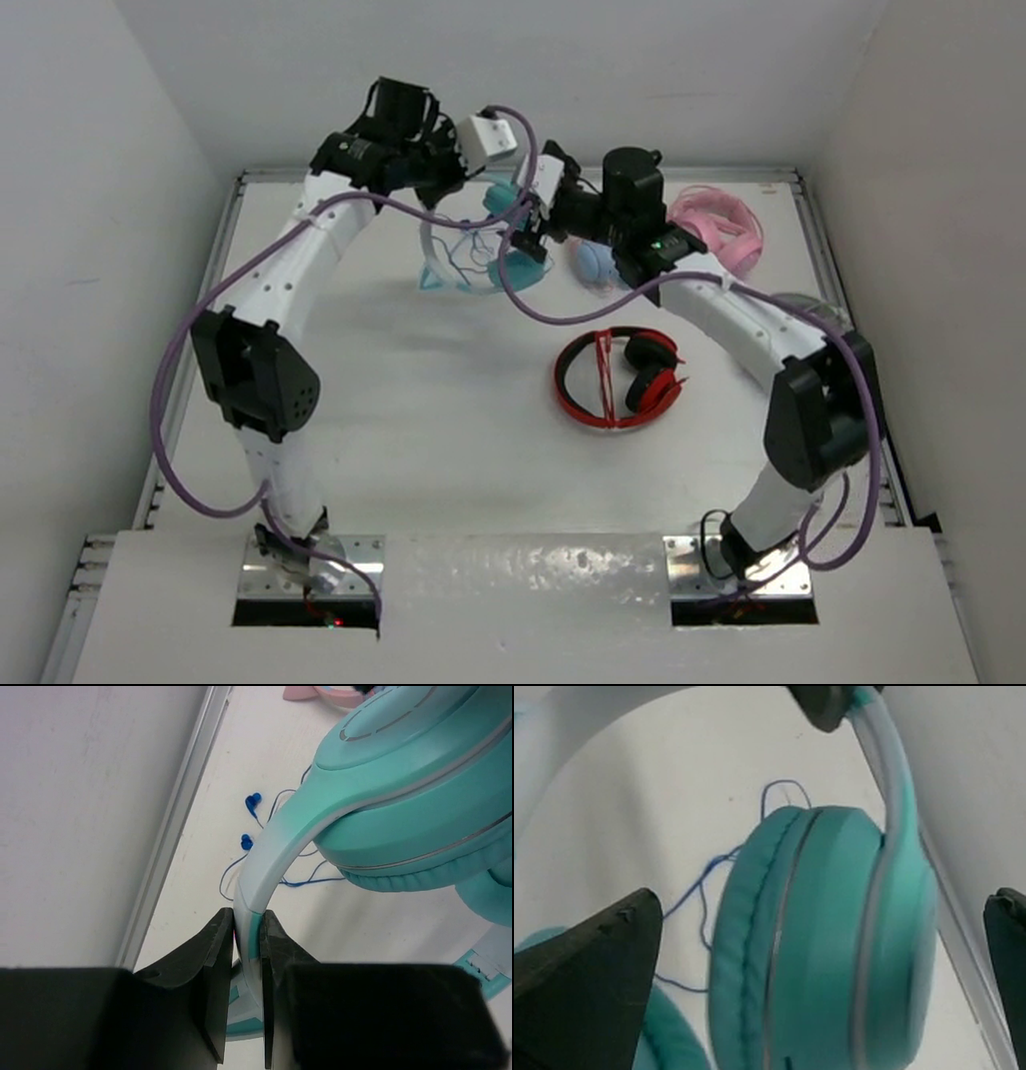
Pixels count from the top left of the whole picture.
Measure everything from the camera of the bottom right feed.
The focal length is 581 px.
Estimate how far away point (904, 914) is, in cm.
14.7
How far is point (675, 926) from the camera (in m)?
0.422
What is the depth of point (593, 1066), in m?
0.106
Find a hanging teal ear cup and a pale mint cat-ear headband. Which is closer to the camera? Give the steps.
Hanging teal ear cup: pixel (823, 960), depth ~ 13.5 cm
Pale mint cat-ear headband: pixel (573, 739), depth ~ 22.1 cm
Compare the depths: 13.5 < 22.1
Answer: hanging teal ear cup
